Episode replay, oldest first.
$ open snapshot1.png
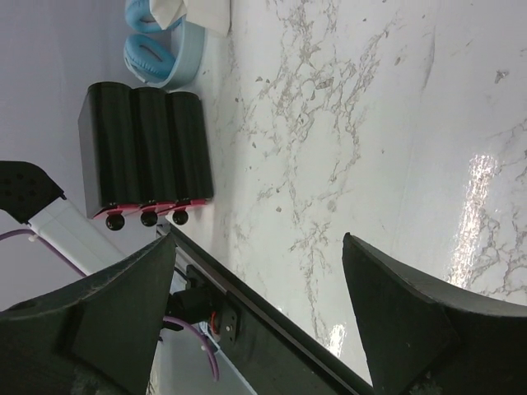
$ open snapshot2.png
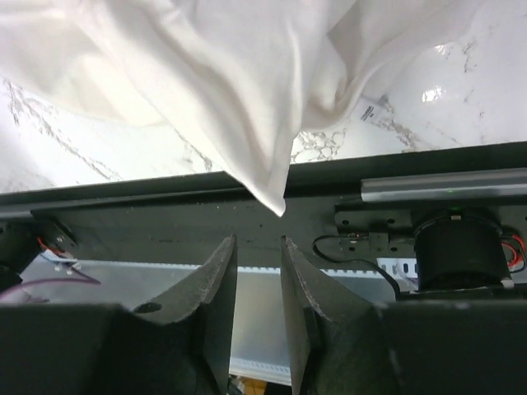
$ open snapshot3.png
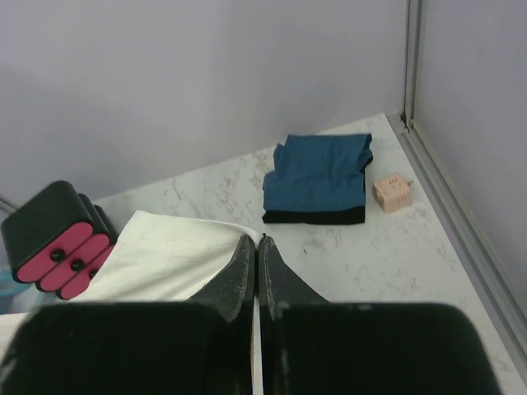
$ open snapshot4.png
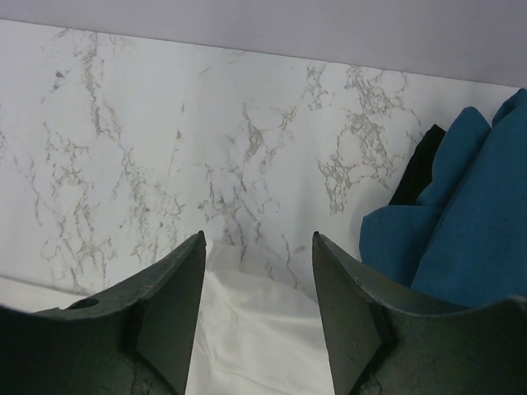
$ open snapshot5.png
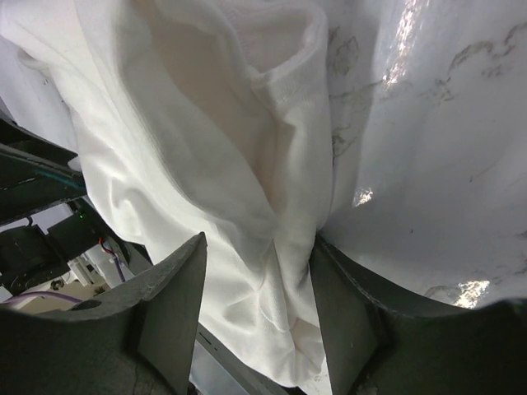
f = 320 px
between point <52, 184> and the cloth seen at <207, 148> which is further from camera Point <52, 184>
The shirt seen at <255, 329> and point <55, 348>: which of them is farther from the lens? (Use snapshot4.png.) The shirt seen at <255, 329>
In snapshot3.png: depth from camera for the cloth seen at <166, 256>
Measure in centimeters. 17.5 centimeters
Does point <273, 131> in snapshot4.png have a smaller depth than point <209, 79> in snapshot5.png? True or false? False
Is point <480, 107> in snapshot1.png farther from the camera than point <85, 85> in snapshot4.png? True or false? False
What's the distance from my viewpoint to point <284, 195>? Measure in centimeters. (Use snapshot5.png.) 12.2 centimeters
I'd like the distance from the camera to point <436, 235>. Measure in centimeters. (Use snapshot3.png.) 62.6 centimeters
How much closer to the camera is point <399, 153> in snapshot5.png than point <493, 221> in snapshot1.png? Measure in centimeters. 13.4 centimeters
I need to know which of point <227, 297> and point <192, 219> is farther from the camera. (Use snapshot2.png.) Point <192, 219>
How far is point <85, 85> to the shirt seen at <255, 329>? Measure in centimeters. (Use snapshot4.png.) 27.6 centimeters
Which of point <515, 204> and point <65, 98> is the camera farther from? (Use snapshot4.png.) Point <65, 98>
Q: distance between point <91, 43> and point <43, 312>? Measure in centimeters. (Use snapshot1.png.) 74.6 centimeters
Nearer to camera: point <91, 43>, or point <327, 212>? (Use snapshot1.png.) Point <327, 212>
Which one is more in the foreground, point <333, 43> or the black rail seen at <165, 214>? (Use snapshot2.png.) Point <333, 43>
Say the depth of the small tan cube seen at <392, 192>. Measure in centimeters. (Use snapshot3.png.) 64.6 centimeters
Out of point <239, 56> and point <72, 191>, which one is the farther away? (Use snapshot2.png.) Point <72, 191>
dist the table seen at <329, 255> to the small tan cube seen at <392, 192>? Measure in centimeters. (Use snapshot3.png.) 18.2 centimeters
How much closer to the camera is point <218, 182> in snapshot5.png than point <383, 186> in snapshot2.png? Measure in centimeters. 15.5 centimeters
